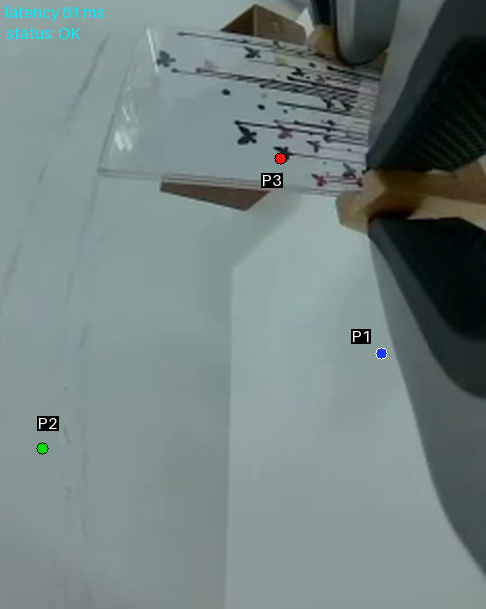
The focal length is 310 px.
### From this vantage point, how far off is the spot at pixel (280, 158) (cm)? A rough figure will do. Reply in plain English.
10 centimetres or so.

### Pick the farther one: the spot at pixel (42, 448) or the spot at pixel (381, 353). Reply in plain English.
It would be the spot at pixel (42, 448).

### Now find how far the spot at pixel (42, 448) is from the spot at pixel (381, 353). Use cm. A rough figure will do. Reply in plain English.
About 50 centimetres apart.

